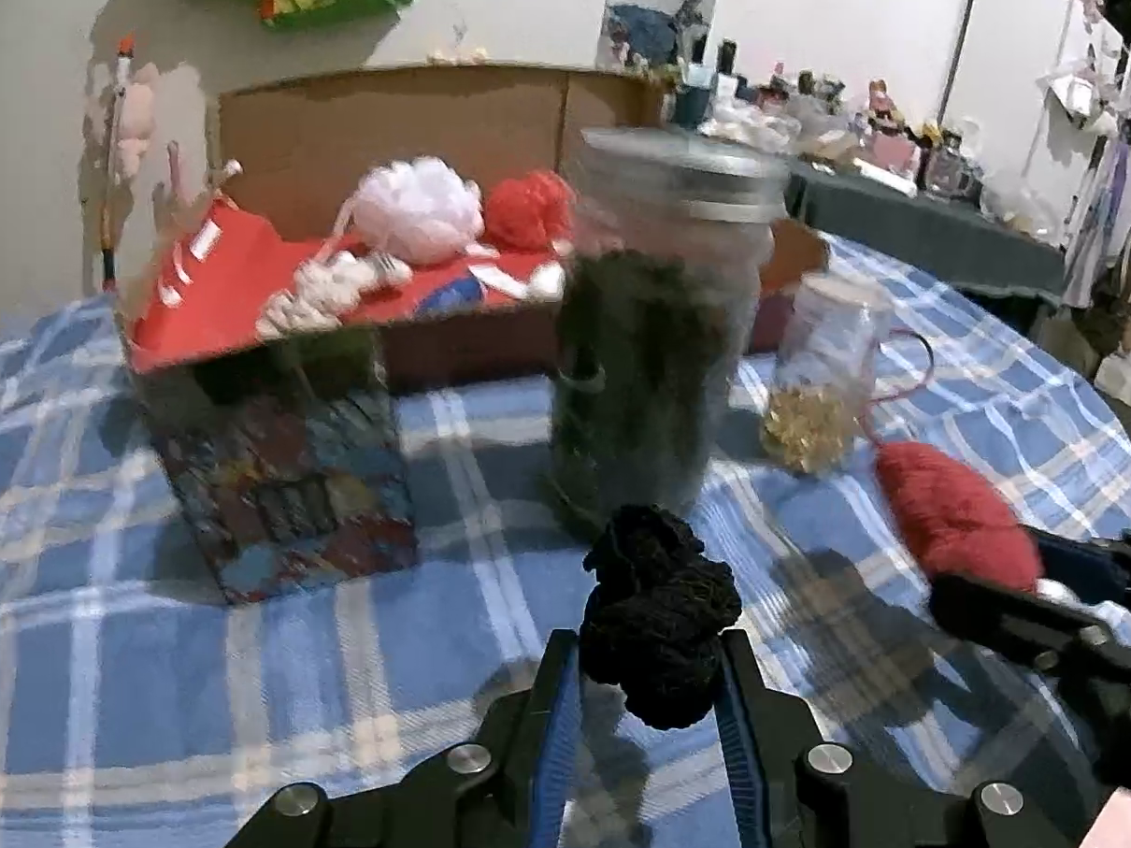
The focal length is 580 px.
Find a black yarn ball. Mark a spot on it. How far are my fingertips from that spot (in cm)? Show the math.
Where the fingertips would meet: pixel (643, 652), depth ≈ 13.1 cm
Black yarn ball: pixel (659, 614), depth ≈ 11.0 cm
Ahead = object depth − fingertip depth = 11.0 − 13.1 = -2.1 cm
Right of the fingertips ≈ 0.3 cm
Down from the fingertips ≈ -1.3 cm
Total distance = √(ahead² + right² + down²) = √((-2.1)² + 0.3² + (-1.3)²) = 2.5 cm
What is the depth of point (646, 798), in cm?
13.3
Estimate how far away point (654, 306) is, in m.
0.138
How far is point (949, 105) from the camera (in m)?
1.516
